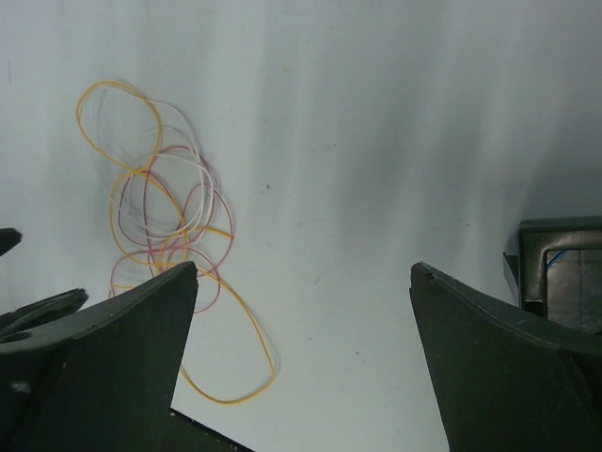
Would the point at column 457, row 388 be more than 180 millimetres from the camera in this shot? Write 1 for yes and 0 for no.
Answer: 0
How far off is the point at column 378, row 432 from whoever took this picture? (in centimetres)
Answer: Approximately 28.2 centimetres.
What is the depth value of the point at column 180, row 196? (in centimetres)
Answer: Approximately 32.3 centimetres.
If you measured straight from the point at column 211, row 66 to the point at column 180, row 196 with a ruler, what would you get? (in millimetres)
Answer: Approximately 111 millimetres.
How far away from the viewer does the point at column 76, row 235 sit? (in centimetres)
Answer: Approximately 39.2 centimetres.
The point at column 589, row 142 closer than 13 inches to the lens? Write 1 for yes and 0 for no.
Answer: 1
